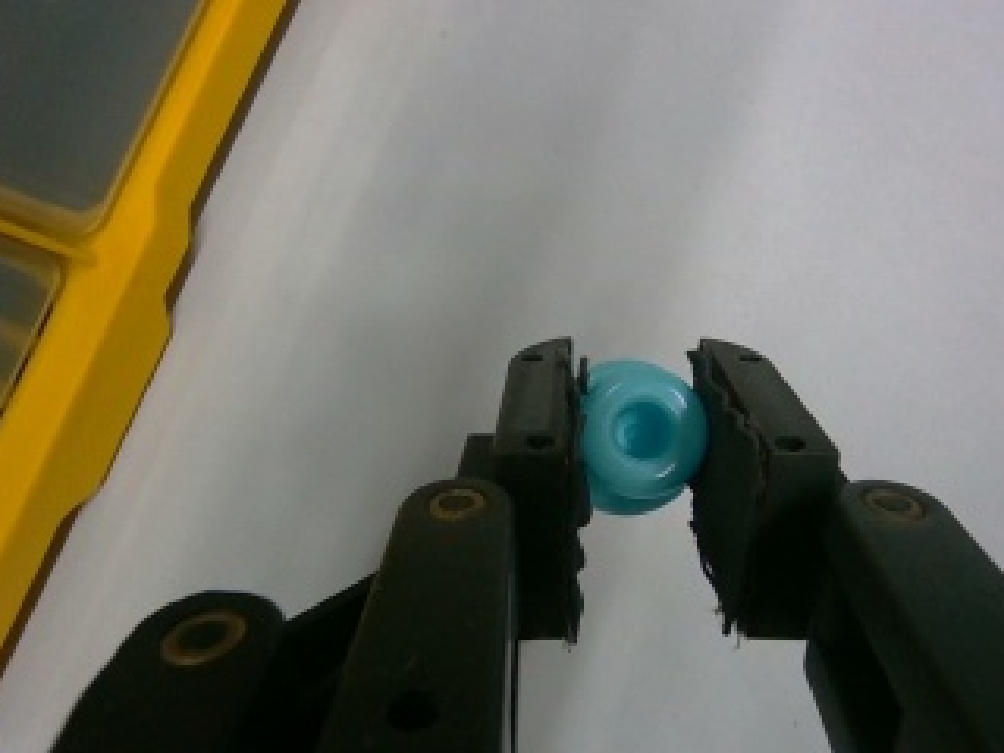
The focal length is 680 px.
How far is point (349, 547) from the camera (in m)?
0.18
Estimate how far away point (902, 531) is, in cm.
6.8
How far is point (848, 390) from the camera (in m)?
0.17
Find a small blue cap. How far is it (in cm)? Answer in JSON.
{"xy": [638, 434], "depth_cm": 9.8}
